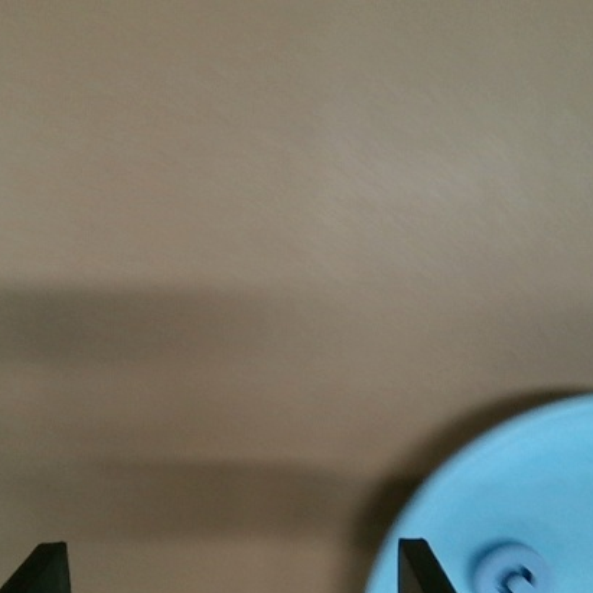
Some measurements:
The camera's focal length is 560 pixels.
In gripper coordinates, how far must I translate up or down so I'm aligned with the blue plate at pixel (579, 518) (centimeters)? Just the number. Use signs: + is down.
2.2
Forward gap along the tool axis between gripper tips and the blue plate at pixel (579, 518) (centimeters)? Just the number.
7.1
